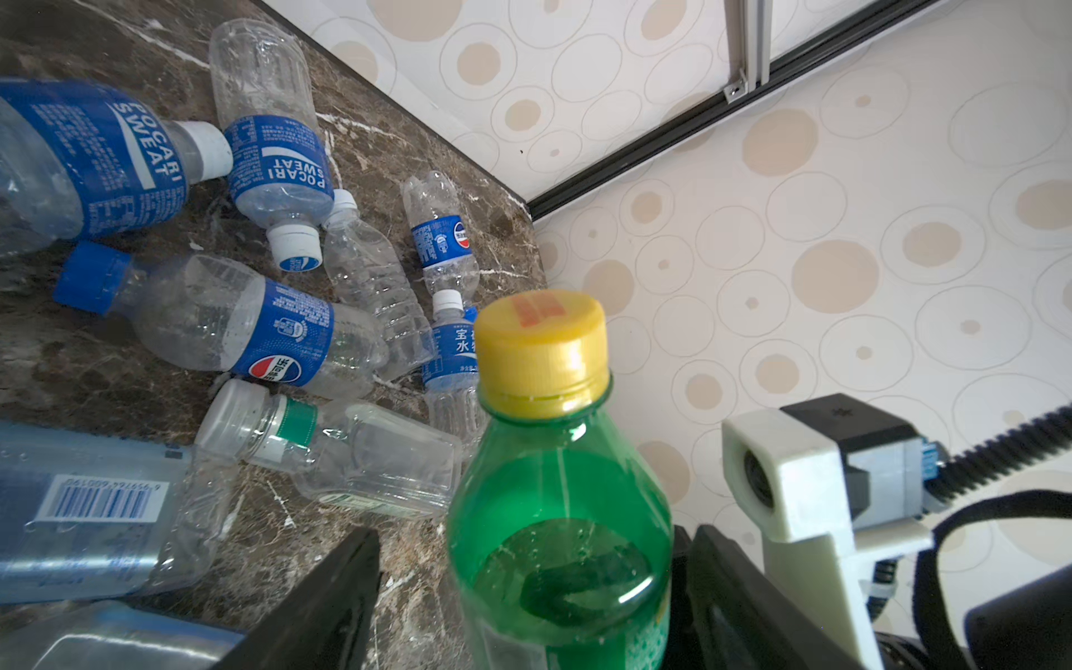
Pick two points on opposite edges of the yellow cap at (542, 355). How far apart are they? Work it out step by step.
True size ~ 2.9 cm
Edges: (478, 359), (608, 351)
Size in the image = sqrt((608 - 478)**2 + (359 - 351)**2) = 130 px
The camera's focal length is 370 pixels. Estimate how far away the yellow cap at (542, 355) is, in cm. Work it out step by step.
Depth = focal length * true size / size in the image = 370 * 2.9 / 130 = 8.3 cm
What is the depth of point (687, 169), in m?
0.68
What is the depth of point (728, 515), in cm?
61.1
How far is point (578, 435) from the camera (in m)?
0.09
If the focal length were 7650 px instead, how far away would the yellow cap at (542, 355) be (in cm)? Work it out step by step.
Depth = focal length * true size / size in the image = 7650 * 2.9 / 130 = 170.7 cm
